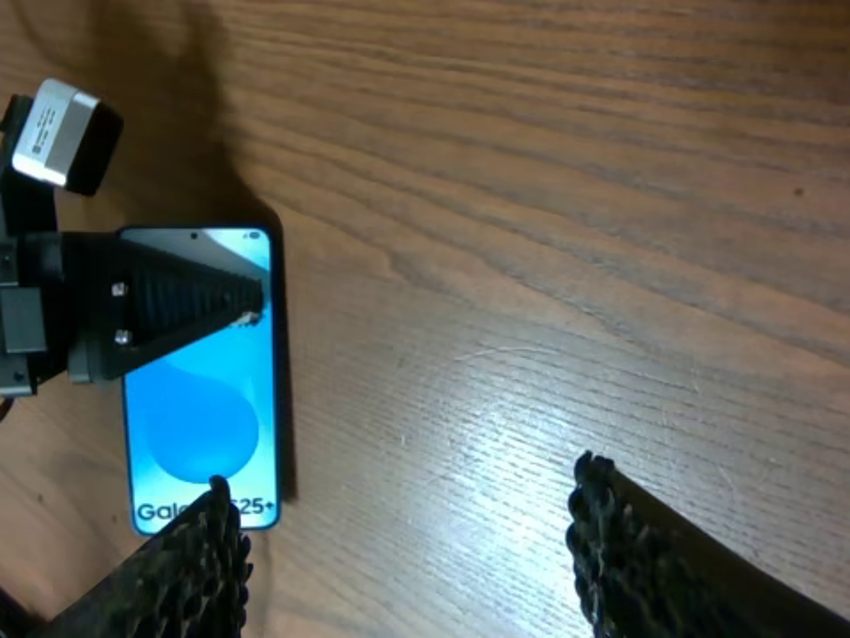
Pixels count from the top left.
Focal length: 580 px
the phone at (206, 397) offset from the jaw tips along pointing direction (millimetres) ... 175
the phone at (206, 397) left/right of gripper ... left
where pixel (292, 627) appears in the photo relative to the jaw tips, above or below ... below
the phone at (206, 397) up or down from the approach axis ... down
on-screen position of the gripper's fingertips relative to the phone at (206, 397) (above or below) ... below
